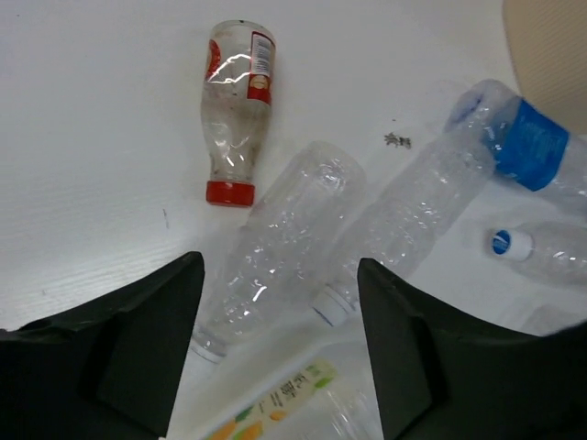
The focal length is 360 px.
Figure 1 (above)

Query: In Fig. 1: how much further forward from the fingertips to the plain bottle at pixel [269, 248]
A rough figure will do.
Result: ~9 cm
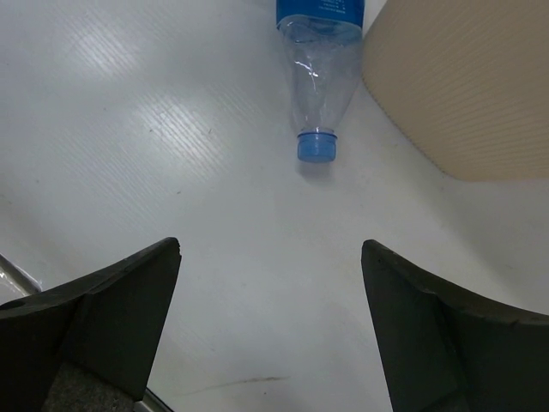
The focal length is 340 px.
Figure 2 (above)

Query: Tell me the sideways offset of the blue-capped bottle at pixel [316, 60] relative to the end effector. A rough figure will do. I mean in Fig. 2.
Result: right: 3 cm
